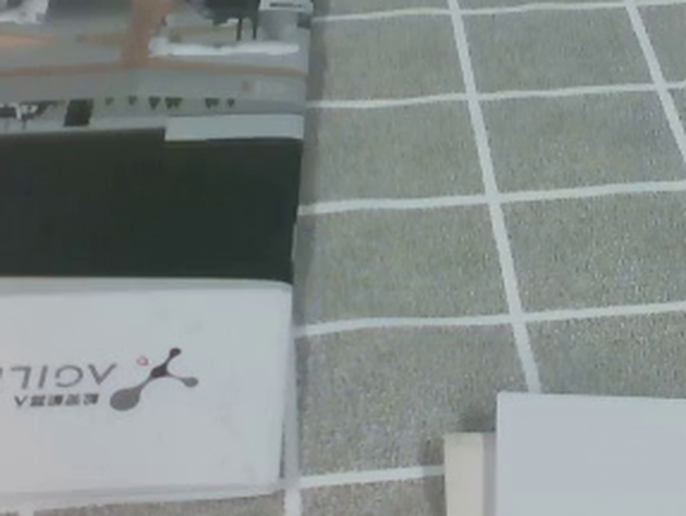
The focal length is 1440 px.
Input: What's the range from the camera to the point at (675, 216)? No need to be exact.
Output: Approximately 0.32 metres.
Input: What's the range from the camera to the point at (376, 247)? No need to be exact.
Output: Approximately 0.32 metres.
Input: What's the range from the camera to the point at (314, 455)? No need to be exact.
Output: Approximately 0.28 metres.
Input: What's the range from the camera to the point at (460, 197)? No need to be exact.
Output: Approximately 0.33 metres.
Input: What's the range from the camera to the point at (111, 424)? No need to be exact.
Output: Approximately 0.29 metres.
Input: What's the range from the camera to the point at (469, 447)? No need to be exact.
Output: Approximately 0.28 metres.
